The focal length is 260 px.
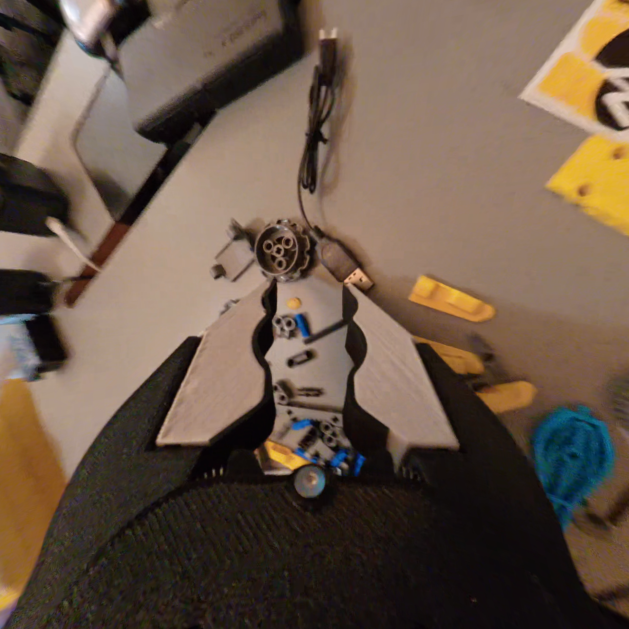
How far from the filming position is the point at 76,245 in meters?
0.261

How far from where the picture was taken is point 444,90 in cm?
13.1

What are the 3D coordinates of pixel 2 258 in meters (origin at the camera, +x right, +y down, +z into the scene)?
(-0.380, -0.068, 0.321)

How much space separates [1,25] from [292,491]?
2493 millimetres

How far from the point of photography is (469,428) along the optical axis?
66 millimetres

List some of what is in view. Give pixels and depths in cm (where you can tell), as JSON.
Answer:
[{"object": "grey toothed wheel", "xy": [280, 251], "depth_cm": 16.4}, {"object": "black USB cable", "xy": [316, 112]}, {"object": "small yellow round stud", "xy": [293, 302], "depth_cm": 17.3}, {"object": "blue pin", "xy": [301, 323], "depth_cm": 16.8}, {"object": "grey table", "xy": [442, 170], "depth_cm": 13.5}]

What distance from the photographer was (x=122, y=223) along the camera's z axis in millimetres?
238

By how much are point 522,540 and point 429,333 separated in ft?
0.344

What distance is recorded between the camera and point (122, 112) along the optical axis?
0.713 feet

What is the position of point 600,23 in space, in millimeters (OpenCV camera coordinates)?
(117, -119, 108)

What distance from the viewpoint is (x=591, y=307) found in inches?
4.63

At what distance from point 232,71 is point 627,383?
0.251m

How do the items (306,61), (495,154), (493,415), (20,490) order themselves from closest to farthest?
1. (493,415)
2. (495,154)
3. (306,61)
4. (20,490)

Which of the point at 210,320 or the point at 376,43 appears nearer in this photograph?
the point at 376,43

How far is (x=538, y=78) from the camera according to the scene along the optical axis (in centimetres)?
11.7

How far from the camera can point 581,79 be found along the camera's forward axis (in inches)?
4.40

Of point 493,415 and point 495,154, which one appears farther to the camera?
point 495,154

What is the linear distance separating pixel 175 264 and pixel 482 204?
0.212 meters
